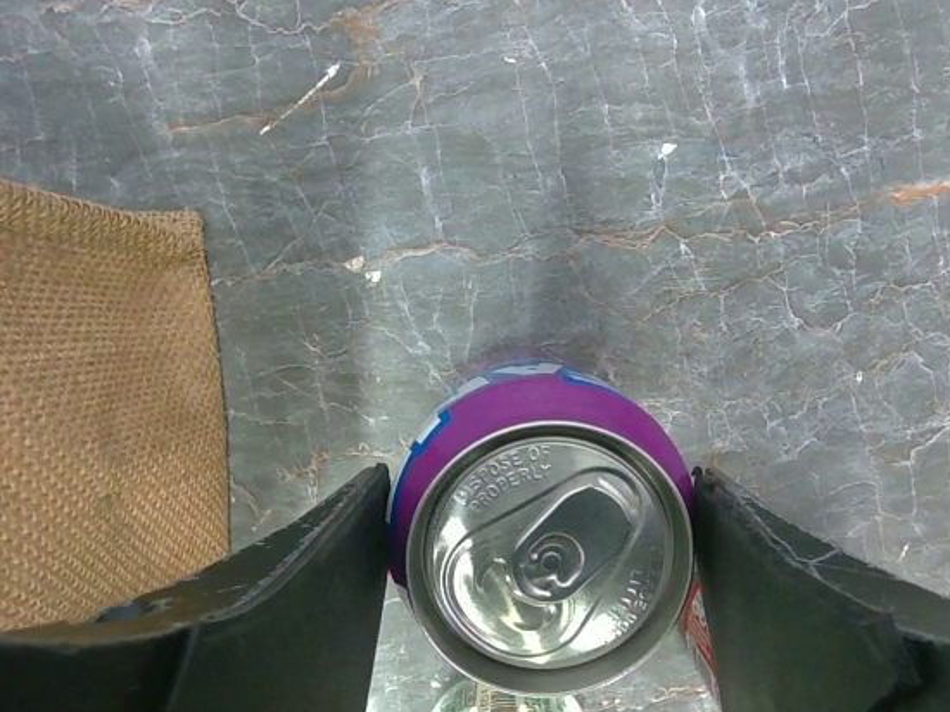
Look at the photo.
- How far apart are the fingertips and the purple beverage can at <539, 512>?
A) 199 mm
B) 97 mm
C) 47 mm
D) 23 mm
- D) 23 mm
